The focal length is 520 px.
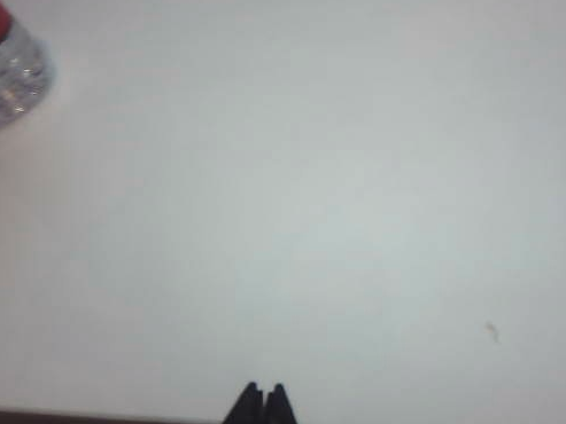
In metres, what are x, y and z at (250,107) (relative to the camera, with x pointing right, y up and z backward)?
(-0.015, 0.049, -0.242)

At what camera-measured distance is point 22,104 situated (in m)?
0.286

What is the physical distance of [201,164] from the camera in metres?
0.229

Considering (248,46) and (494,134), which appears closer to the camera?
(494,134)

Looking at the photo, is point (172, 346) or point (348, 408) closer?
point (348, 408)

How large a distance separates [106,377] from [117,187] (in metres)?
0.087

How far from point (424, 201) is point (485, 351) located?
58mm

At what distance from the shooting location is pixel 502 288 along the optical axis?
159mm

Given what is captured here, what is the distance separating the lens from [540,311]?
152mm

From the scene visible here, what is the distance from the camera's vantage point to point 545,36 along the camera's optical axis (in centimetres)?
21.6

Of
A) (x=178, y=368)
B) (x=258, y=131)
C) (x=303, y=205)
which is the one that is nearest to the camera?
(x=178, y=368)

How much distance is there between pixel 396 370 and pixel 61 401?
4.40 inches

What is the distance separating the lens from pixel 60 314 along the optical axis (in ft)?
0.664

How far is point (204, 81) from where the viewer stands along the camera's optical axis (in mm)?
262

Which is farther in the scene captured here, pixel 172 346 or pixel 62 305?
pixel 62 305

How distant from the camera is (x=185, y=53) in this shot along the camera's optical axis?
11.09 inches

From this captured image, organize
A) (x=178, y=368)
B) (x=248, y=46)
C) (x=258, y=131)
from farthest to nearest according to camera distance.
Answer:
(x=248, y=46)
(x=258, y=131)
(x=178, y=368)

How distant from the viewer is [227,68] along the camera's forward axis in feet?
0.866

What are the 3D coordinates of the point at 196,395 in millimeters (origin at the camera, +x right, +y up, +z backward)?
(-27, -58, -168)

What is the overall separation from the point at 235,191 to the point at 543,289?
0.389 feet

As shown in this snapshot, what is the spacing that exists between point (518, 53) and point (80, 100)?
0.216 m

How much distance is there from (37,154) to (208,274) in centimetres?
12.8

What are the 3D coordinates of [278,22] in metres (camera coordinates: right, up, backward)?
(-0.002, 0.101, -0.276)
